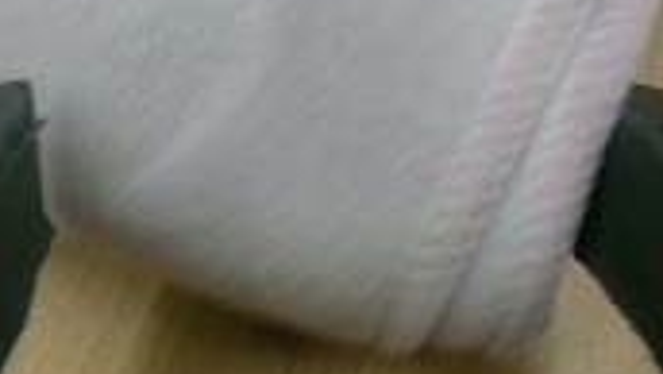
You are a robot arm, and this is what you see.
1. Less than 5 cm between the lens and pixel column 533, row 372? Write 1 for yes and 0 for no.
0
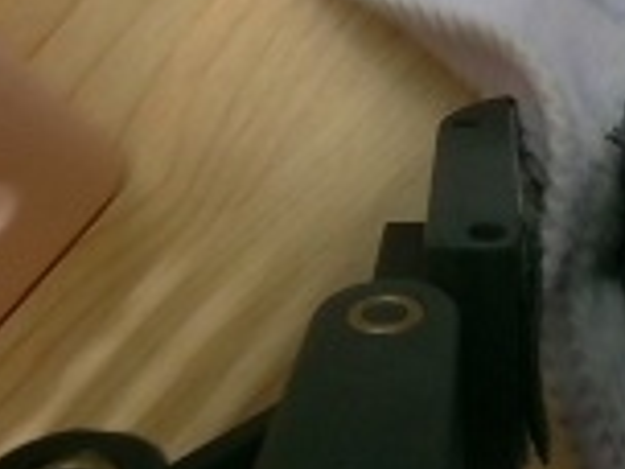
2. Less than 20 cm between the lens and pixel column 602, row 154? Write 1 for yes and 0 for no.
1
